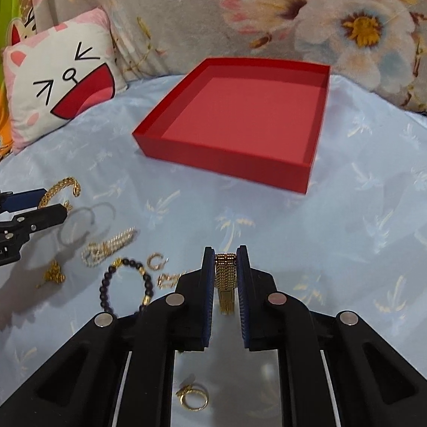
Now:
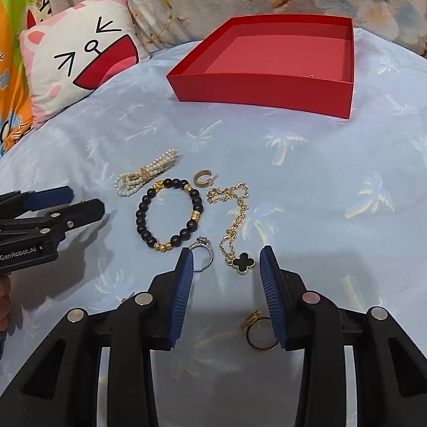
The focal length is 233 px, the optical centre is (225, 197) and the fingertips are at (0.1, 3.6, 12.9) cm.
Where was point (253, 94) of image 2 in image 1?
[214, 163]
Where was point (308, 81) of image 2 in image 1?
[266, 160]
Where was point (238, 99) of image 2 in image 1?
[200, 164]
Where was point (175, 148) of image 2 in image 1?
[132, 227]
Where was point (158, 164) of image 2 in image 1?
[117, 243]
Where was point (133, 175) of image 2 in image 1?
[97, 249]
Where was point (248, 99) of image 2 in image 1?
[210, 166]
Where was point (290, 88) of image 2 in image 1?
[248, 165]
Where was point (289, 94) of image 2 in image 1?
[246, 169]
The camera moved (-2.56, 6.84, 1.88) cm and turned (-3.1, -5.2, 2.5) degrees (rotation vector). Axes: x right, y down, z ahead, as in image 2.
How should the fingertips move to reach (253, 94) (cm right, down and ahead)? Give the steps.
In image 1: (214, 163)
Lens distortion: too large to triangulate
Depth by eye: about 25.6 cm
Right of the camera: about 3.3 cm
Down from the camera: about -12.2 cm
Offset = (right, down, depth) - fingertips = (3.3, -12.2, 25.6) - (0.1, 3.6, 12.9) = (3.2, -15.8, 12.7) cm
Would closing now pinch that exact spot? no
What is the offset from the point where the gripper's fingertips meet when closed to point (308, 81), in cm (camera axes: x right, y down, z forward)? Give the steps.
In image 1: (266, 160)
Lens distortion: too large to triangulate
Depth by eye: about 20.7 cm
Right of the camera: about 8.5 cm
Down from the camera: about -11.9 cm
Offset = (right, down, depth) - fingertips = (8.5, -11.9, 20.7) - (0.1, 3.6, 12.9) = (8.4, -15.5, 7.8) cm
Would closing now pinch that exact spot? no
